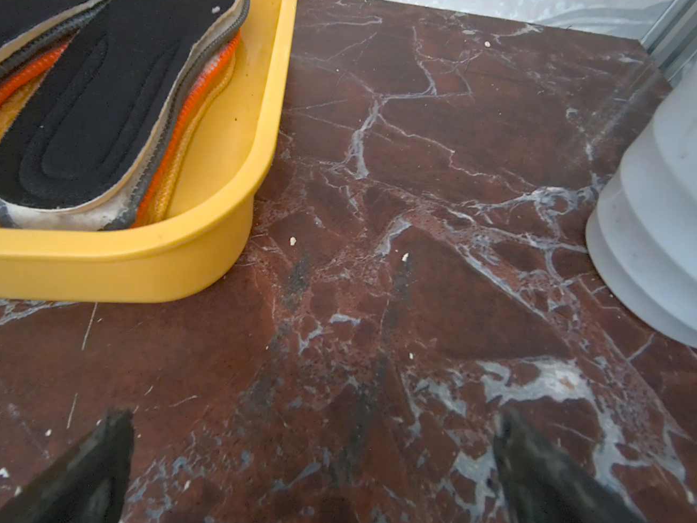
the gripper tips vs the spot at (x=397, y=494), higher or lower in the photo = higher
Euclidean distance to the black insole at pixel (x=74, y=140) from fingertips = 0.159 m
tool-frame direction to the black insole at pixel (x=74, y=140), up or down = up
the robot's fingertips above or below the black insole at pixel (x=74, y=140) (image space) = below
